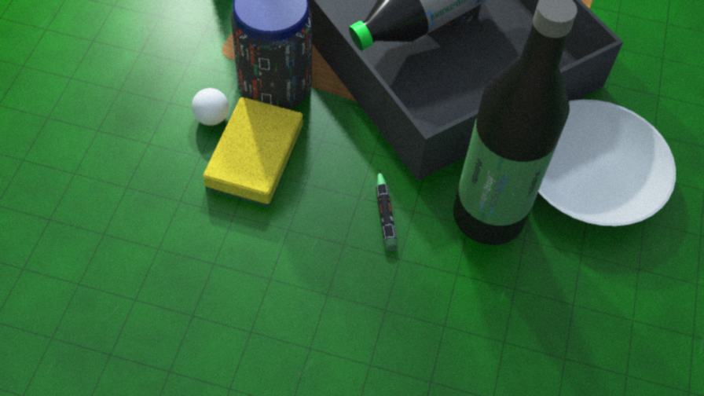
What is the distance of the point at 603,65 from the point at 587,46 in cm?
4.3

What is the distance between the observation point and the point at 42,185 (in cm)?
92.3

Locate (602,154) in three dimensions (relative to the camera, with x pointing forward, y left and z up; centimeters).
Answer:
(96.8, -27.3, 4.8)

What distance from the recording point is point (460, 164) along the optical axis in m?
0.959

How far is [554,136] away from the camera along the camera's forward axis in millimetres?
761

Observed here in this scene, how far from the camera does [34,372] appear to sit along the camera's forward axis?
815 mm

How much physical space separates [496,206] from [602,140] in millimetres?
204

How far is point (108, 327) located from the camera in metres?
0.842

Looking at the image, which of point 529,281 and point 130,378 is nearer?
point 130,378

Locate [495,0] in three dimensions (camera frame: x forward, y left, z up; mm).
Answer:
(1088, -176, 242)

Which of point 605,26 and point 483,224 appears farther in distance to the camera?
point 605,26

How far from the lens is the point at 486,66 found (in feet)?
3.381

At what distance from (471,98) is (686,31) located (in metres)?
0.294

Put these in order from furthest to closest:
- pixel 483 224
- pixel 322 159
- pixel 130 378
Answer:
1. pixel 322 159
2. pixel 483 224
3. pixel 130 378

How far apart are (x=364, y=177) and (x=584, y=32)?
1.005 ft

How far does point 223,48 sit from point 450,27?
0.271 metres

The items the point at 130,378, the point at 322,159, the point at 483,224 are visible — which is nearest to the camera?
the point at 130,378

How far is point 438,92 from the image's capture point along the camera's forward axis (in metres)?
1.007

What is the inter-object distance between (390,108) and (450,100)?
0.106 m

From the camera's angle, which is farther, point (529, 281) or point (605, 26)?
point (605, 26)

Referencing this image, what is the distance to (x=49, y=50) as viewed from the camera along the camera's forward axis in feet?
3.350

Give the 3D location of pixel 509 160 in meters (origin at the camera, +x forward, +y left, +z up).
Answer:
(0.781, -0.139, 0.033)

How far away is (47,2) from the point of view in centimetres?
106.1
